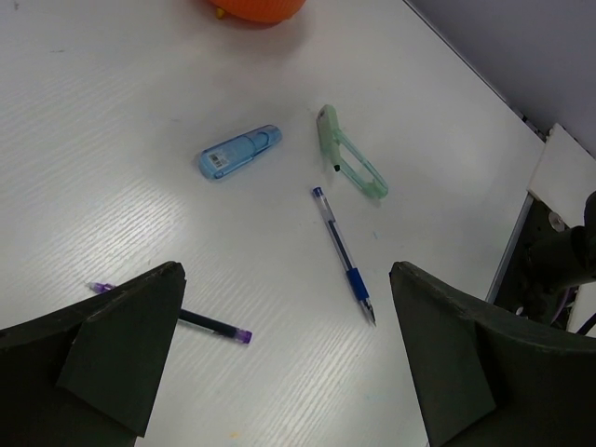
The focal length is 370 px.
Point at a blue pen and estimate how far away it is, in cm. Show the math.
Position in the image: (352, 274)
Opposite edges: (314, 188), (375, 325)
Size in pixels = √((375 - 314)² + (325 - 188)²) = 150 px
Physical size ≈ 13.9 cm
Depth = focal length × physical size / size in pixels = 370 × 13.9 / 150 = 34.3 cm
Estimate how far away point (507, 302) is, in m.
0.397
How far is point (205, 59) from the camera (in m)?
0.359
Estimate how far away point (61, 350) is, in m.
0.074
